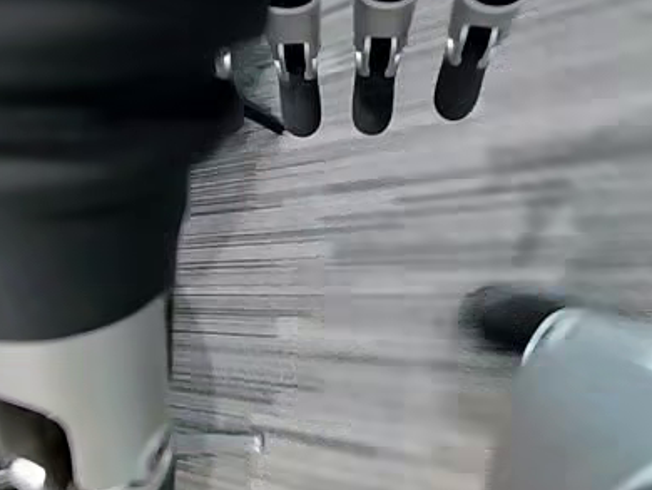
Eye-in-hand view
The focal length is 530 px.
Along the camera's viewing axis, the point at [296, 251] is 31.4 inches out.
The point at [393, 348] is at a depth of 27.9 inches.
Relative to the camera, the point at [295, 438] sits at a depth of 30.6 inches.
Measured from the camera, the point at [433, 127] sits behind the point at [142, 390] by 24.2 inches.
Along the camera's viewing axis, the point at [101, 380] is 3.0 inches out.
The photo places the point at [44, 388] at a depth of 2.9 inches.
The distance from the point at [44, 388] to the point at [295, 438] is 29.6 inches.
